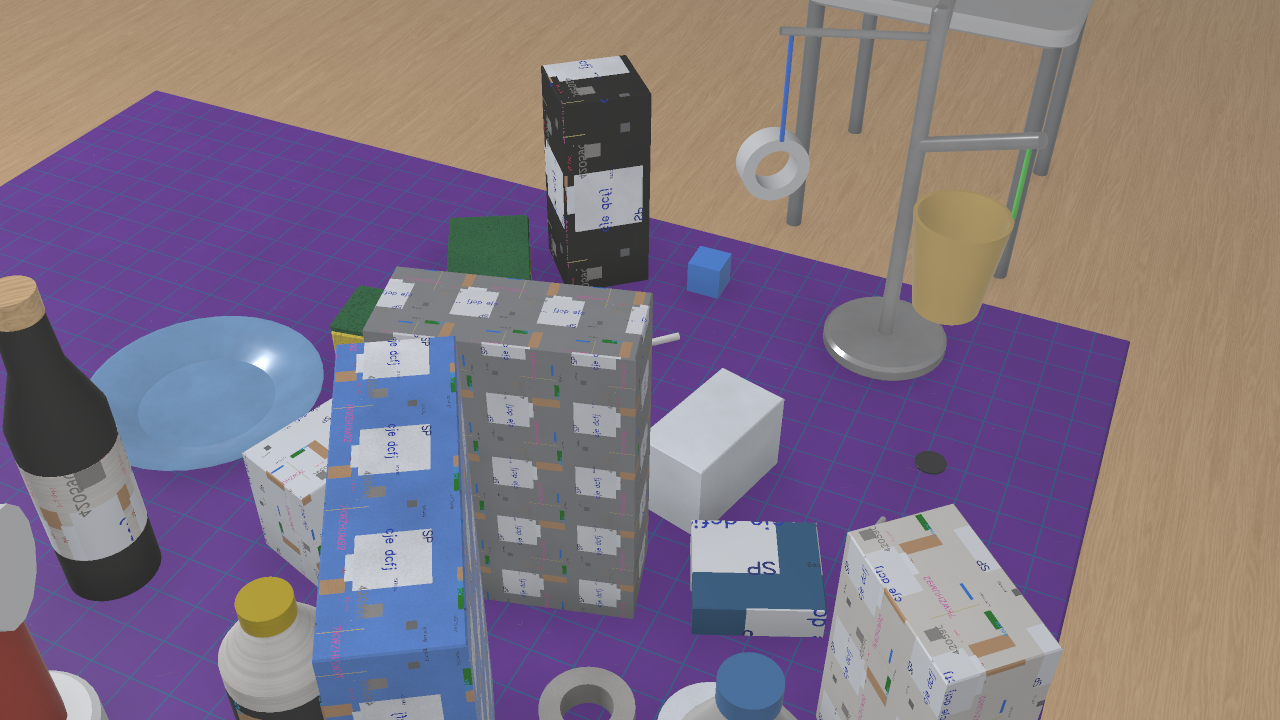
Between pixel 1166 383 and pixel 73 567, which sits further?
pixel 1166 383

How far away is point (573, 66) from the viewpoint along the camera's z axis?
101.6 cm

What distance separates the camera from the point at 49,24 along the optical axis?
2.914 meters

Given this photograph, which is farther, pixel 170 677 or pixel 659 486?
pixel 659 486

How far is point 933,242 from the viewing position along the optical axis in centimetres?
86.0

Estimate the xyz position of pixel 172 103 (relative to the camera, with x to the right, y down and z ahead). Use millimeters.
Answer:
(-505, -277, 1338)

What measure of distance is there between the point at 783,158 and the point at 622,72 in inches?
59.34

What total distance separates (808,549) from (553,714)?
20.4 centimetres

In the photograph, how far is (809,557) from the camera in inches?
32.08

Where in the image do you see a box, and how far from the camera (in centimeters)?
(932, 629), 59.8 centimeters

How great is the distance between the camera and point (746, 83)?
272.2cm

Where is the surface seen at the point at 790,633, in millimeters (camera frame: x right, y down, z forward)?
(97, 176, 796)

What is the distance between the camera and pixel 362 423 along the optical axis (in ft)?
1.786

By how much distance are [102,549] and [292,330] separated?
27.0 centimetres

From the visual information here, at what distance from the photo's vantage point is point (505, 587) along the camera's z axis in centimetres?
80.8

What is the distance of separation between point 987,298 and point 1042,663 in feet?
5.254

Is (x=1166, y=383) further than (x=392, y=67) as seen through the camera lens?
No

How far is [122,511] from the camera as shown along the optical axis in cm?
78.4
